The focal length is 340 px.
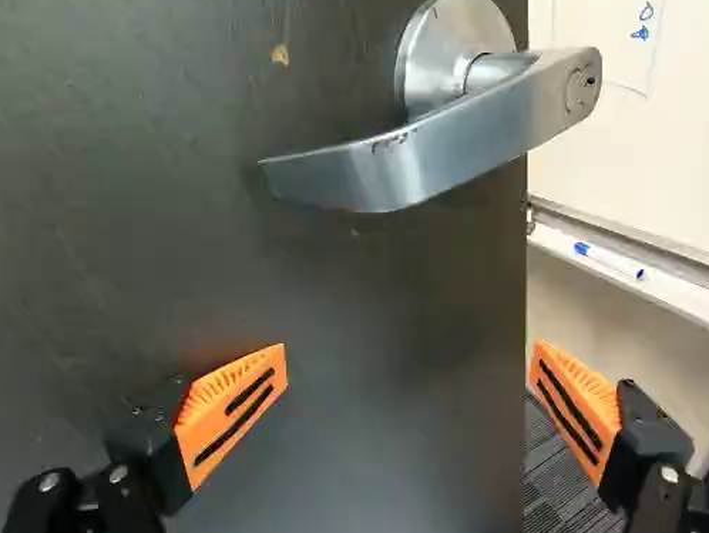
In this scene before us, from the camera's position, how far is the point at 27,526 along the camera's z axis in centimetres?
9.7

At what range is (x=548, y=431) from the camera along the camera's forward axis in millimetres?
934

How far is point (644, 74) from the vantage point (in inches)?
16.30

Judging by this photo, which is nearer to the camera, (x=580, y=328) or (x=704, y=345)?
(x=704, y=345)

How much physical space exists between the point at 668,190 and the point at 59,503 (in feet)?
2.14

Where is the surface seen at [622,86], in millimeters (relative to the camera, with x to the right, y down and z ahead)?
(383, -258, 442)

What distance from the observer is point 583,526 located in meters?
0.73

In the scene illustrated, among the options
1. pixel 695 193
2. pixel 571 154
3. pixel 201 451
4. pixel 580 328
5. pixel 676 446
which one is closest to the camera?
pixel 676 446

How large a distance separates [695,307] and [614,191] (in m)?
0.21

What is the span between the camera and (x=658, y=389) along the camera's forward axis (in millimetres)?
674

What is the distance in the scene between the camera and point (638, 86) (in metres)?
0.42

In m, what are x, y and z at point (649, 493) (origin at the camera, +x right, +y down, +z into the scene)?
(0.086, 0.066, 0.086)

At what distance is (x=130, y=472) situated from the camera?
10.6 centimetres

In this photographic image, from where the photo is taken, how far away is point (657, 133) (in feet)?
1.39

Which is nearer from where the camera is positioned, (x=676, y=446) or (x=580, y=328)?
(x=676, y=446)

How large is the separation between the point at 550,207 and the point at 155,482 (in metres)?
0.71

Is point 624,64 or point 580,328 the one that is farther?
point 580,328

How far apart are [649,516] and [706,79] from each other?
0.53m

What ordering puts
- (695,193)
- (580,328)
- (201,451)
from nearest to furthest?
(201,451), (695,193), (580,328)

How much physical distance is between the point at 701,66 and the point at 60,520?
64.4cm

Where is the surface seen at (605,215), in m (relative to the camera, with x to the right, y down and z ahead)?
(0.431, -0.087, 0.534)

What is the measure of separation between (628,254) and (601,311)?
1.016ft

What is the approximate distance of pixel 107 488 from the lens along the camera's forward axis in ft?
0.35
